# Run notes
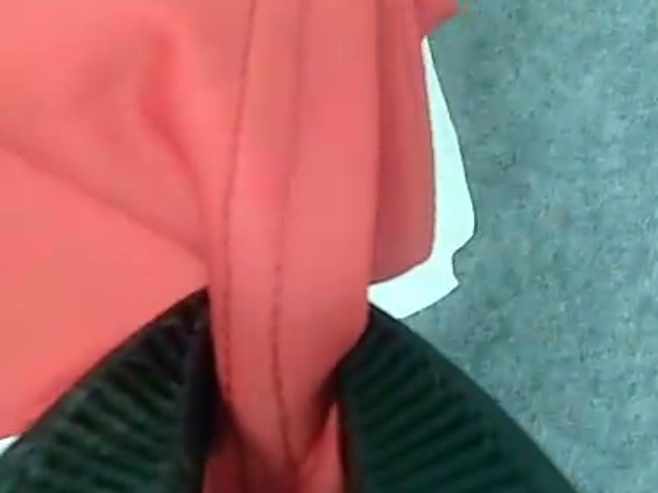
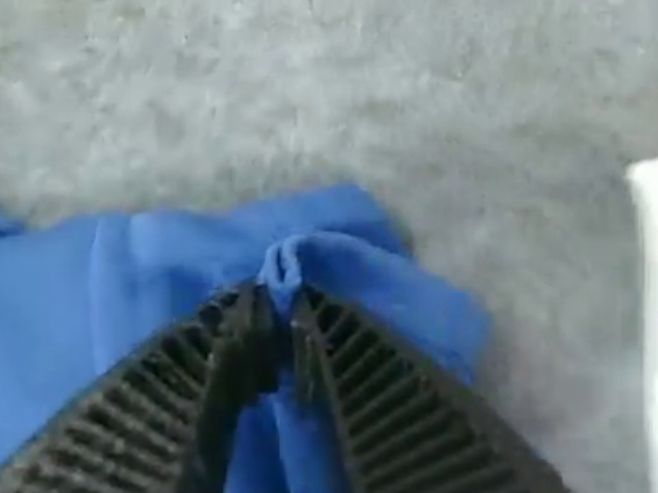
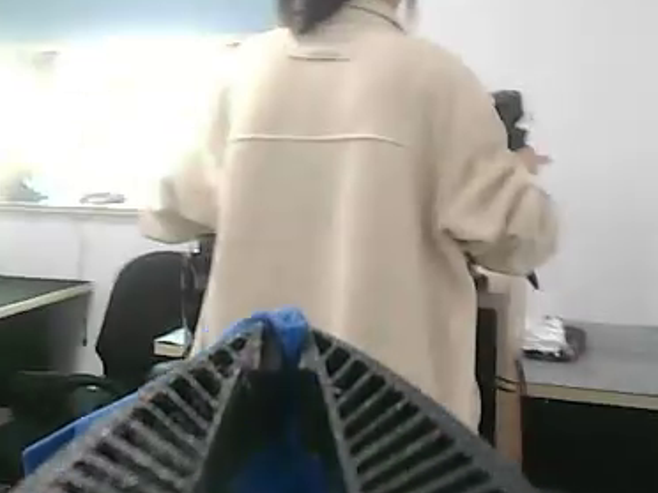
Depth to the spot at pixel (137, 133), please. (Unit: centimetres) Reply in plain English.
That's 234.9 cm.

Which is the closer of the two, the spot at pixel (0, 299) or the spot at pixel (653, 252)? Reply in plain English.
The closer one is the spot at pixel (653, 252).

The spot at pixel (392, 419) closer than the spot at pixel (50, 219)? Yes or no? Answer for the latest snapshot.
Yes

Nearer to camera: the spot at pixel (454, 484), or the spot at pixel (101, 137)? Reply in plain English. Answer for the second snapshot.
The spot at pixel (454, 484) is closest.

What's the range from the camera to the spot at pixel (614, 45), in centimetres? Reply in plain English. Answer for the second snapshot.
About 14.8 cm from the camera.

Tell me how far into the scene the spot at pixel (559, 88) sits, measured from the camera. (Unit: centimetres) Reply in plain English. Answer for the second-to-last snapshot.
Roughly 15.0 cm.

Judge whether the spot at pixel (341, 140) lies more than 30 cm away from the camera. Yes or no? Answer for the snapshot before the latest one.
No

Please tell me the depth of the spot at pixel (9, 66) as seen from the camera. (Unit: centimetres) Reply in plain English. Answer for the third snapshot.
Roughly 244.3 cm.

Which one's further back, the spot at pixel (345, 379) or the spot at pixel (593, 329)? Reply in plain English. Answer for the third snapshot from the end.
the spot at pixel (593, 329)

